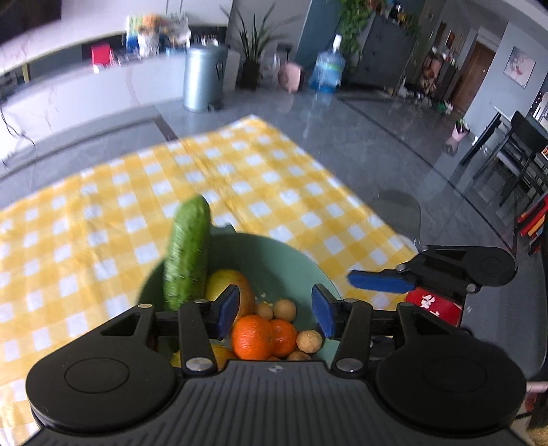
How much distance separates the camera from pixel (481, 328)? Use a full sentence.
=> The distance between the lens and pixel (481, 328) is 4.3 inches.
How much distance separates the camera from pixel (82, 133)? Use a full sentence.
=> The distance between the lens and pixel (82, 133) is 41.3 inches.
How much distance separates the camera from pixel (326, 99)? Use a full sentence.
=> The distance between the lens and pixel (326, 99) is 78.9 inches.
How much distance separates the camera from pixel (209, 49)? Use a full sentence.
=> The distance between the lens and pixel (209, 49) is 44.5 inches.
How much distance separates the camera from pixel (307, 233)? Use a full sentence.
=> The distance between the lens and pixel (307, 233) is 15.3 inches.
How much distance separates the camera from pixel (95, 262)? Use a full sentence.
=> The distance between the lens and pixel (95, 262) is 10.9 inches.
